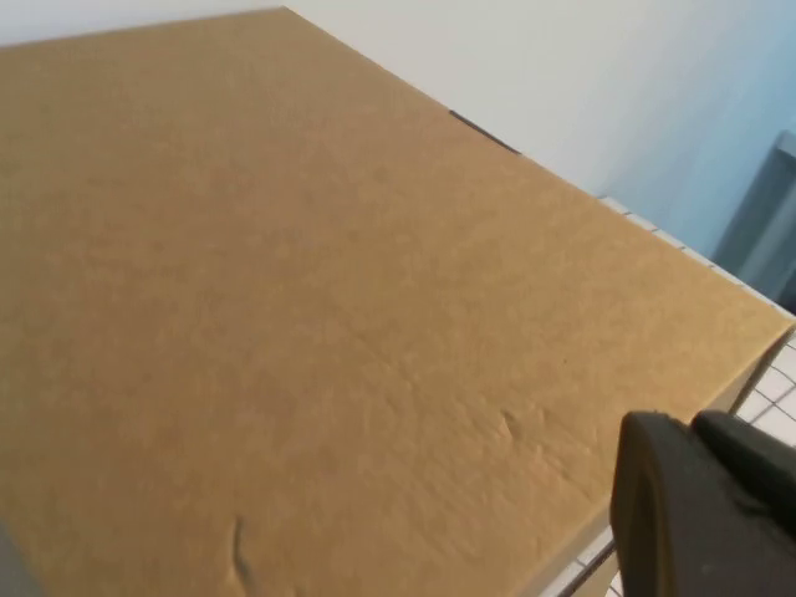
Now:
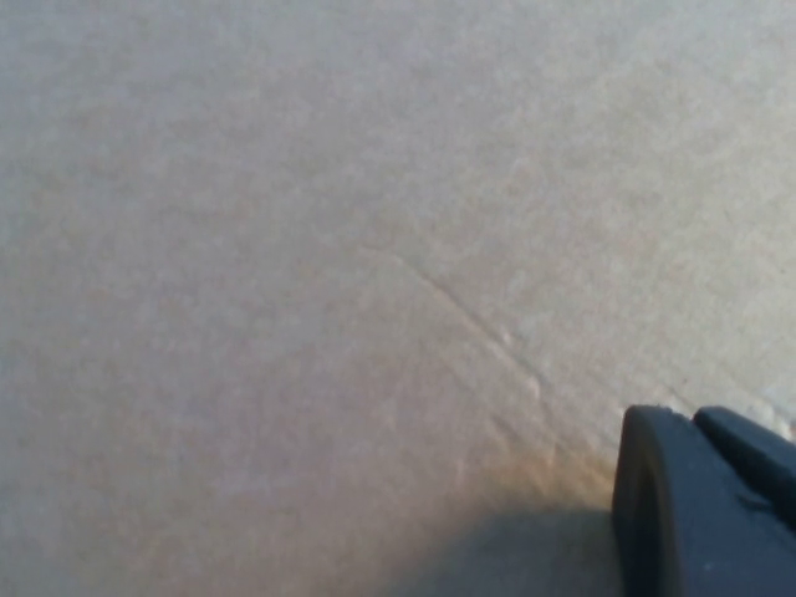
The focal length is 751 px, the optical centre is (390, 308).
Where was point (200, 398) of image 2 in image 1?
[231, 392]
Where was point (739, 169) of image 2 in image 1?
[533, 301]
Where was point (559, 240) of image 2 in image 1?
[432, 329]
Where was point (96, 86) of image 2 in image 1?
[169, 234]
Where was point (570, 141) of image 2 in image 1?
[441, 281]
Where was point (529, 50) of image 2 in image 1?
[420, 234]
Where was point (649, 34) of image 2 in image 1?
[488, 231]
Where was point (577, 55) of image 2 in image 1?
[447, 238]
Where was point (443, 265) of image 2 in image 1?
[368, 337]
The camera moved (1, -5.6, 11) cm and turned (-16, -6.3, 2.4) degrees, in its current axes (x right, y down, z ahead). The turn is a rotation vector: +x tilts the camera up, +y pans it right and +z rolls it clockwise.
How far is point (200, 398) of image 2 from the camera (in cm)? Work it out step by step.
Match in image 1: (231, 392)
Lens distortion: small
Without the rotation = (231, 392) rotated by (16, 6.3, -2.4) degrees = (315, 186)
Shift in y = 186 - 398 = -212 px
Pixels from centre = 186 - 308 = -122 px
Depth = (focal length * move down - pixels from centre * move ahead) / shift = (751 * (-5.6) - (-122) * 11) / (-212) = (-4205.6 - (-1342)) / (-212) = -2863.6 / (-212) = 13.5 cm
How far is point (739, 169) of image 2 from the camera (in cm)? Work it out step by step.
Match in image 1: (533, 301)
Lens distortion: small
Without the rotation = (533, 301) rotated by (16, 6.3, -2.4) degrees = (625, 73)
Shift in x = 625 - 739 = -114 px
Pixels from centre = 625 - 390 = 235 px
Depth = (focal length * move right - pixels from centre * move ahead) / shift = (751 * 1 - 235 * 11) / (-114) = (751 - 2585) / (-114) = -1834 / (-114) = 16.1 cm
